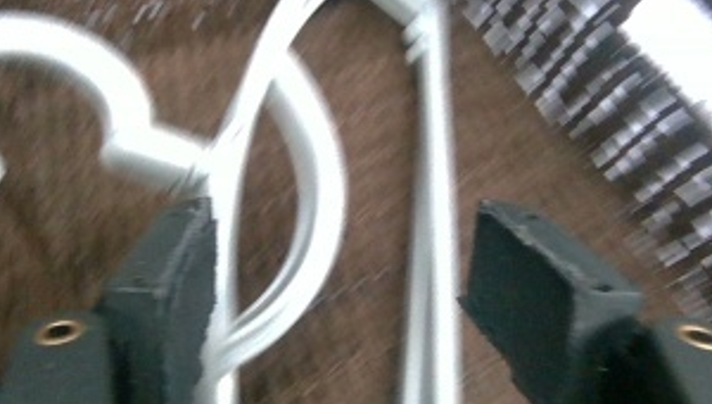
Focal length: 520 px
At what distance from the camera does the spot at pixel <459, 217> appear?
253 mm

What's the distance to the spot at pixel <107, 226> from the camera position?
225 mm

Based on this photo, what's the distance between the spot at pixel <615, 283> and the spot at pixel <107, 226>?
211 mm

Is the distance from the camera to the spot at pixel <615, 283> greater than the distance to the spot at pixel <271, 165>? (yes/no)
No

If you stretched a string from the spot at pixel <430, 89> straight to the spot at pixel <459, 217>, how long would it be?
70 mm

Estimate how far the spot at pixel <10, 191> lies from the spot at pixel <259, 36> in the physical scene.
156 mm

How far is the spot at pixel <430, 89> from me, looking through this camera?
275 mm

